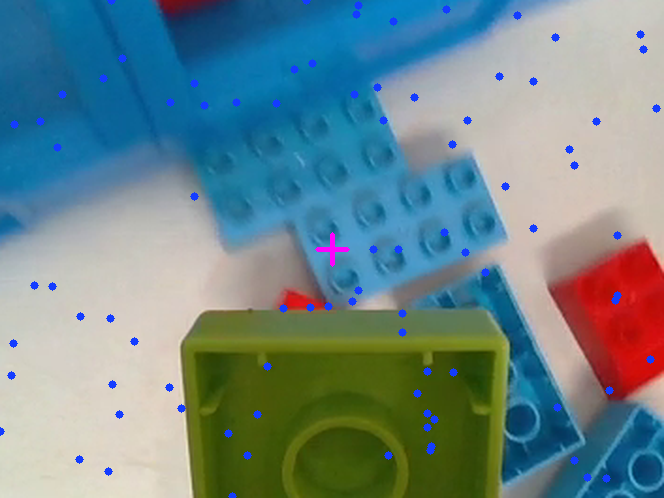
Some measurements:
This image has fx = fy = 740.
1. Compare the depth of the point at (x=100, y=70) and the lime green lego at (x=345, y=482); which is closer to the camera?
The lime green lego at (x=345, y=482)
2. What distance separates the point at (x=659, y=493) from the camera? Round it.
About 0.23 m
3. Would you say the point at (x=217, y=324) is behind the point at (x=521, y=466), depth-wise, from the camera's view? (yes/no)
No
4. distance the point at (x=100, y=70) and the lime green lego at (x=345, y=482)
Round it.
About 0.13 m
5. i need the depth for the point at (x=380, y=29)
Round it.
About 0.21 m
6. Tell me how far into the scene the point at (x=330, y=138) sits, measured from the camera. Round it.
About 0.24 m
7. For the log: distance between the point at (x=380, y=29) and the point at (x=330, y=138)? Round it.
About 0.04 m
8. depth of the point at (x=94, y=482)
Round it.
About 0.23 m
